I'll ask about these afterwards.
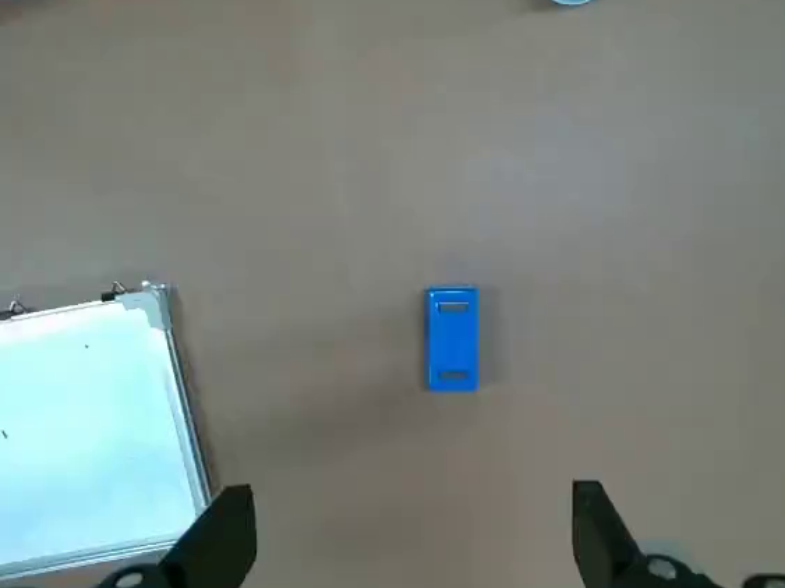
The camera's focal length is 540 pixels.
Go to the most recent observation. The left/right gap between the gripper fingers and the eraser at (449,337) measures 0.9 cm right.
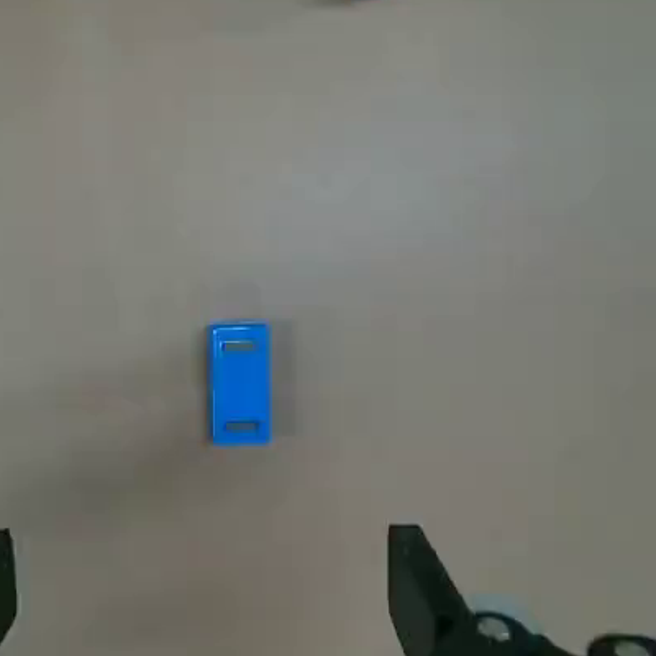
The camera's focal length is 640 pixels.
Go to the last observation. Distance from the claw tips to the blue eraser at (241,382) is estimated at 40.8 cm.
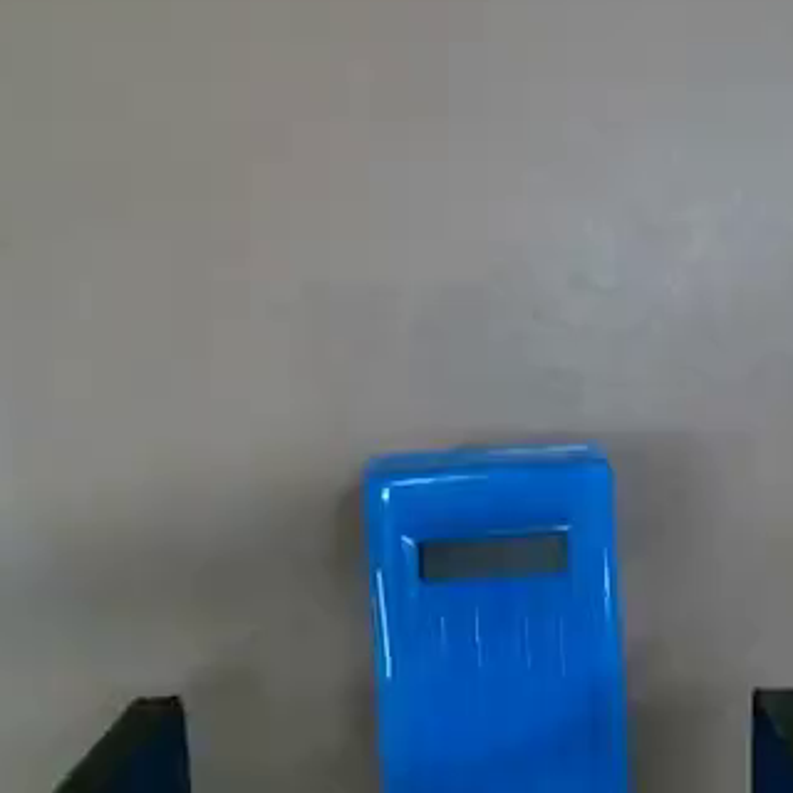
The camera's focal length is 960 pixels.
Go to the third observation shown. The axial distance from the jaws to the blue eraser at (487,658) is 3.7 cm.
